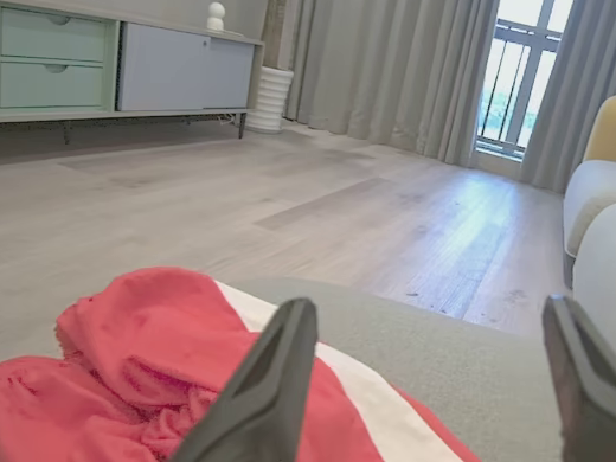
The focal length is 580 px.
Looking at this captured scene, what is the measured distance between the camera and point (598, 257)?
116.9 centimetres

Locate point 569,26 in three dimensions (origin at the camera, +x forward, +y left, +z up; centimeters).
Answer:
(333.9, -156.2, 124.7)

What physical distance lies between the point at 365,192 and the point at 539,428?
2.233m

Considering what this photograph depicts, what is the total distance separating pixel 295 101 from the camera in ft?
13.553

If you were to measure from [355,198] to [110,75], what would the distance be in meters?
0.976

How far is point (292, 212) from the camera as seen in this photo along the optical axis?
6.648ft

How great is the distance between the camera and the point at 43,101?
2025 millimetres

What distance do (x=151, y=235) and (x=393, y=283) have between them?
64.5cm

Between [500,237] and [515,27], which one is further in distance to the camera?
[515,27]

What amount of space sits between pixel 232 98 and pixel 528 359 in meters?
2.673

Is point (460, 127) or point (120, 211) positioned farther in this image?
point (460, 127)

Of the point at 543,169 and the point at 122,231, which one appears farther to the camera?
the point at 543,169

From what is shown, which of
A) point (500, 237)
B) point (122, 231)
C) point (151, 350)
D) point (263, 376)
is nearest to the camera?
point (263, 376)

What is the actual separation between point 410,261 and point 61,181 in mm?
1084

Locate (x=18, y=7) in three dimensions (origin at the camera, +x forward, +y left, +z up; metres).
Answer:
(1.854, 0.809, 0.632)

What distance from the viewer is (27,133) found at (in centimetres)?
243.2

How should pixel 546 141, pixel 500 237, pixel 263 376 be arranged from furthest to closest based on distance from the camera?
pixel 546 141 → pixel 500 237 → pixel 263 376

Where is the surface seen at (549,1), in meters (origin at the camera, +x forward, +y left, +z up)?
(3.508, -1.502, 1.454)

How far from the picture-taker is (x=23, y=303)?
1.183 metres

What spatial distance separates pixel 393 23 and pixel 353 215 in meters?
2.106

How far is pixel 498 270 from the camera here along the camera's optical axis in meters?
1.812

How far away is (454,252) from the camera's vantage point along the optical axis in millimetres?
1915

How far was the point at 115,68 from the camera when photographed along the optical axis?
7.309ft
